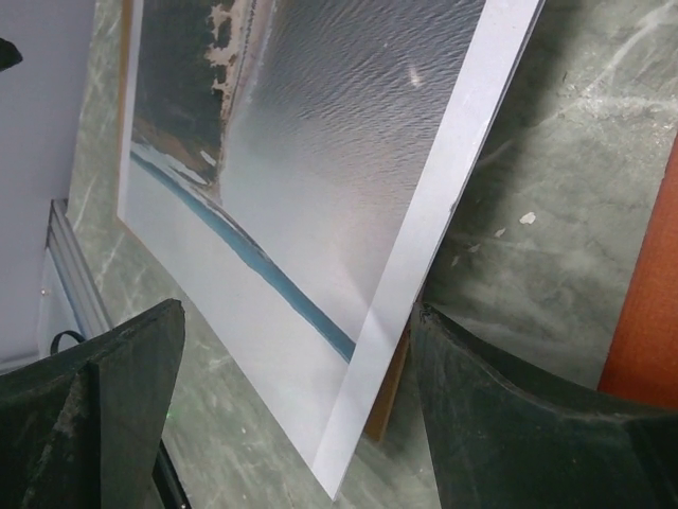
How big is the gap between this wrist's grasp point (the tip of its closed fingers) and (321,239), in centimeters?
5.8

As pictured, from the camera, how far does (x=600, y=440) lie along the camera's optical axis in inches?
2.04

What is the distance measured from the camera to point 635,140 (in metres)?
0.12

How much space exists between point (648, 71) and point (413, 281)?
0.288ft

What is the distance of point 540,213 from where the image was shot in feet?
0.46

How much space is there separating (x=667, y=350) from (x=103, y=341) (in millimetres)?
128

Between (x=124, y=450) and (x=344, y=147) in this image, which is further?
(x=344, y=147)

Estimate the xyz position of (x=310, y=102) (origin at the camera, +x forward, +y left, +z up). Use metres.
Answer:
(0.199, 0.013, 0.066)

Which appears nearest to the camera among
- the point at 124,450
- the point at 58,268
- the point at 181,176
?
the point at 124,450

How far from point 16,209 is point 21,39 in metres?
0.20

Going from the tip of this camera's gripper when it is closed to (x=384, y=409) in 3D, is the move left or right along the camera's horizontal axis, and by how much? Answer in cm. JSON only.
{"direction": "right", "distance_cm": 3.2}

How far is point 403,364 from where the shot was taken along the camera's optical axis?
176 millimetres

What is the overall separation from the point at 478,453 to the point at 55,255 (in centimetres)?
57.5

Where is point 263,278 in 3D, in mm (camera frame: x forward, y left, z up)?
(236, 39, -12)

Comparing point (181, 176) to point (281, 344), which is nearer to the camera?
point (281, 344)

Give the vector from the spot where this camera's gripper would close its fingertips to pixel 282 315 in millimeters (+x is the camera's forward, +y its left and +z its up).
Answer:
(77, 14, -12)

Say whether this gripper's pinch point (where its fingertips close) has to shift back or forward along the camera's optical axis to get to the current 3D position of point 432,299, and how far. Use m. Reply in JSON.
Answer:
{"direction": "forward", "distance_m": 0.023}

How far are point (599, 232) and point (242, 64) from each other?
0.604 ft

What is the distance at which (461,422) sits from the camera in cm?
9.8

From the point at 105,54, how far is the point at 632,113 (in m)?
0.40

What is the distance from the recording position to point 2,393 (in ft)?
0.23

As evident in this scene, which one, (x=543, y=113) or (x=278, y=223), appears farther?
(x=278, y=223)

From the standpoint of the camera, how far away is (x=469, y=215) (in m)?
0.16

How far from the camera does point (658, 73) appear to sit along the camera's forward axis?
0.388 feet

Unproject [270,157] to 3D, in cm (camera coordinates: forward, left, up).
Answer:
(22.3, 3.4, 4.7)

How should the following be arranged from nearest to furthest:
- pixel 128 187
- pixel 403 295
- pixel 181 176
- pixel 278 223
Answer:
pixel 403 295
pixel 278 223
pixel 181 176
pixel 128 187

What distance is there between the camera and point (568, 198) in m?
0.14
